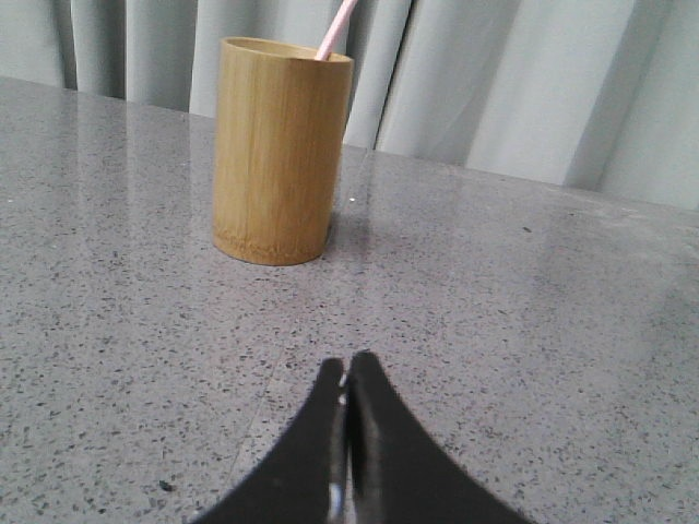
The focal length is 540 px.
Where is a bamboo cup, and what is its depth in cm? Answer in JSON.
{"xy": [281, 152], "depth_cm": 31.1}
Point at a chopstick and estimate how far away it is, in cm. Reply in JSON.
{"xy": [335, 27], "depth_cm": 35.4}
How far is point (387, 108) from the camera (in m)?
0.661
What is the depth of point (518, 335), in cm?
31.9
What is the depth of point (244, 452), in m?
0.206
